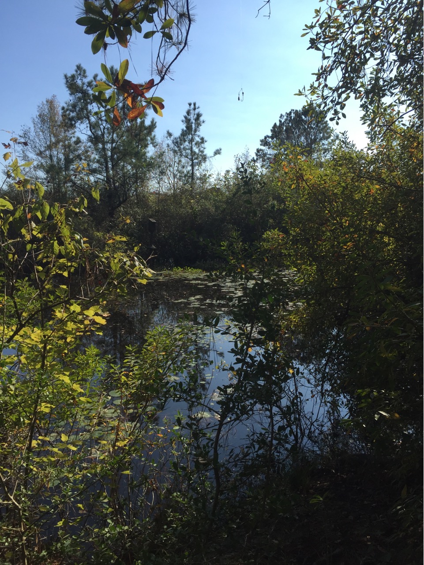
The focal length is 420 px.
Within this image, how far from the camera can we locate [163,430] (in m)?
3.80

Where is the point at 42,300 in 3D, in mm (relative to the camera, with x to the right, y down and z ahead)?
(-883, 93, 2193)

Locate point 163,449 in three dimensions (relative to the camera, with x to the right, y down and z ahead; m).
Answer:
(-0.39, 1.35, 3.41)

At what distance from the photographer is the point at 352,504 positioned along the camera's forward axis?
8.74ft

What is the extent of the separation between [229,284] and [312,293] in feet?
29.5

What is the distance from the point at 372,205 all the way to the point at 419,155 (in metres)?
0.47

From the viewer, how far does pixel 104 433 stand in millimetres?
3084

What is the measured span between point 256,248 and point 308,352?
1.87 m

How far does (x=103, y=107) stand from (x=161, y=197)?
19.7m

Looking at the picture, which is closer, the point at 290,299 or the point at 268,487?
the point at 268,487

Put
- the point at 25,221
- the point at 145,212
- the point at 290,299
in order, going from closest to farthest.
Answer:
the point at 25,221, the point at 290,299, the point at 145,212

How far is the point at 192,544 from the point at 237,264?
61.6 inches

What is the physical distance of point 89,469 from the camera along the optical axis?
2.29 meters

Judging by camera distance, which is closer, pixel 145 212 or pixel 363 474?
pixel 363 474

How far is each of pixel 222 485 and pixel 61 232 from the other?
213 cm

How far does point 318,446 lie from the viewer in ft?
12.1

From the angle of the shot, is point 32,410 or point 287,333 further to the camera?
point 287,333

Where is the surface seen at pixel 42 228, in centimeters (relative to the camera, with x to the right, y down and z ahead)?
(-79, -25, 197)

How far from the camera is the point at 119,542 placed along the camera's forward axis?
7.80ft

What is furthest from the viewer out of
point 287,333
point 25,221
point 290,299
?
point 287,333

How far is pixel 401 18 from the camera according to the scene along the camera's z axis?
9.63 ft

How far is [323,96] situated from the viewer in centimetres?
351

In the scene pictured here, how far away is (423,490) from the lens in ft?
4.85
